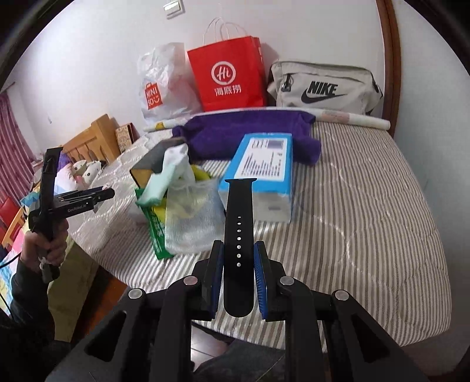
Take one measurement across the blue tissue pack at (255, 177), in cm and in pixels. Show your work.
True span: about 9.1 cm
Edge pixels: (222, 177), (291, 178)
Span in the image = sqrt((291 - 222)^2 + (178 - 177)^2) = 69 px
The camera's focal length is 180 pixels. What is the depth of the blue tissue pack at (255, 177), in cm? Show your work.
Distance from the camera = focal length * true span / span in the image = 180 * 9.1 / 69 = 23.7 cm
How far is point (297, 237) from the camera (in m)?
0.224
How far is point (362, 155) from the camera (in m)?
0.322
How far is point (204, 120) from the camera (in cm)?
53.3
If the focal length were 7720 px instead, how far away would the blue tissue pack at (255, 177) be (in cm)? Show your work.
Distance from the camera = focal length * true span / span in the image = 7720 * 9.1 / 69 = 1018.1 cm
